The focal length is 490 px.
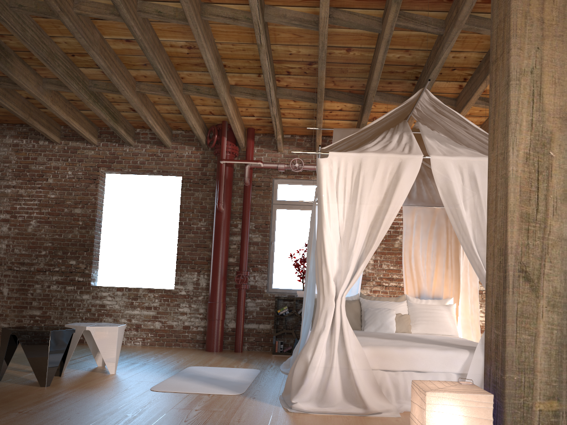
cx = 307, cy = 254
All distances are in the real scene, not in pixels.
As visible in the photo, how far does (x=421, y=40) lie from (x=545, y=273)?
11.5 feet

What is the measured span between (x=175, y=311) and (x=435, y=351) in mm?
4588

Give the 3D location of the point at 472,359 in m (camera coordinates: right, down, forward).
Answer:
(1.34, 0.85, 3.97)

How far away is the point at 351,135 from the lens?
414cm

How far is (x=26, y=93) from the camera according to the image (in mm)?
6582

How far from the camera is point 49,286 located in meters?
7.51

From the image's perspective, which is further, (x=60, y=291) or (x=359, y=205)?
(x=60, y=291)

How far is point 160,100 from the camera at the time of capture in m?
6.61

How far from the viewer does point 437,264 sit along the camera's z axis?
20.4ft

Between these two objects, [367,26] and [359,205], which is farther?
[367,26]

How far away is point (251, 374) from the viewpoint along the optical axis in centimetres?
528

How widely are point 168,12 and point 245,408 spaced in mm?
3631

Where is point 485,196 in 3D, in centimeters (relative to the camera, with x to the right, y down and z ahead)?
(145, -47, 399)

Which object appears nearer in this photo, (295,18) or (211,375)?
(295,18)

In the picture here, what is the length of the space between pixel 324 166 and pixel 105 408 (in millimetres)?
2511

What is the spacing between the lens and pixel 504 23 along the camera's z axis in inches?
96.4

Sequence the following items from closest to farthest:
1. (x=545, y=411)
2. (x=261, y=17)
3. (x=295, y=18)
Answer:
1. (x=545, y=411)
2. (x=261, y=17)
3. (x=295, y=18)

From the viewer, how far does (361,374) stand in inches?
154

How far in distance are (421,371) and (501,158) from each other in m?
2.19

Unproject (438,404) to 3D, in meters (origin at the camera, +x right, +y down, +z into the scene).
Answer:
(0.60, 0.69, 2.23)

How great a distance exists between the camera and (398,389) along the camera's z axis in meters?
3.97

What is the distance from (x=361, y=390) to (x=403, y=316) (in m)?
2.16

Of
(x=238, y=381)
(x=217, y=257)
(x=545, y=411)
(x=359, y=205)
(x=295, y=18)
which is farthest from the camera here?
(x=217, y=257)
